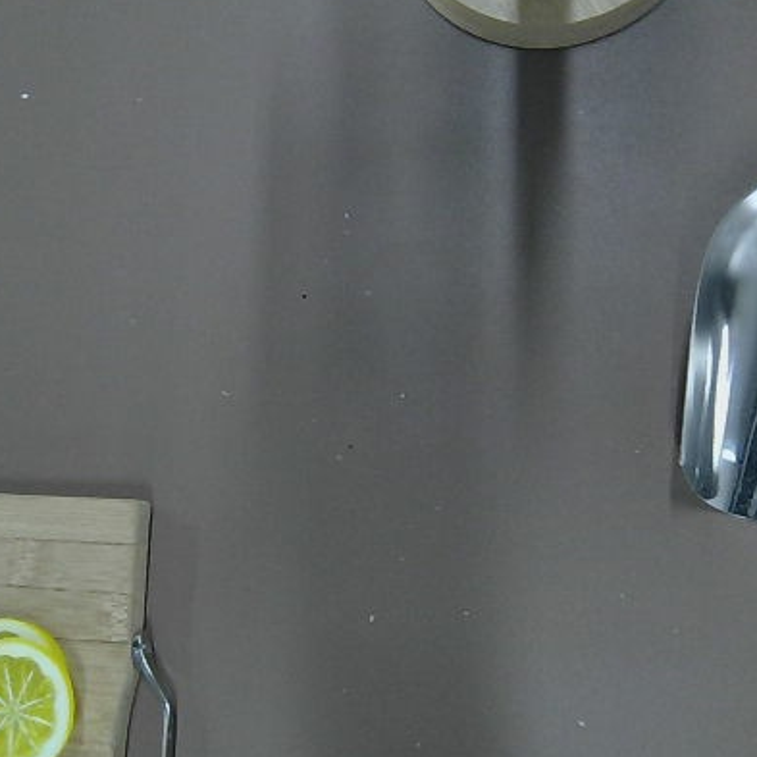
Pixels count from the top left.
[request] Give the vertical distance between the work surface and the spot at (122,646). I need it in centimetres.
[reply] 1.7
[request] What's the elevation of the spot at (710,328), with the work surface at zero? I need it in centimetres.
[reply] 2.5
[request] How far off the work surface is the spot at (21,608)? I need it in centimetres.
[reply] 1.7
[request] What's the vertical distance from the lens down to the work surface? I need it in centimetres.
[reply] 40.6
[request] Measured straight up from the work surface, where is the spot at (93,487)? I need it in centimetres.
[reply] 0.0
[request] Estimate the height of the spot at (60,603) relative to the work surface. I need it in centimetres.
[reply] 1.7
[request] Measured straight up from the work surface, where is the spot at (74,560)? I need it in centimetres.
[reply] 1.7
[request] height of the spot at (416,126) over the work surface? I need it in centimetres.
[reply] 0.0
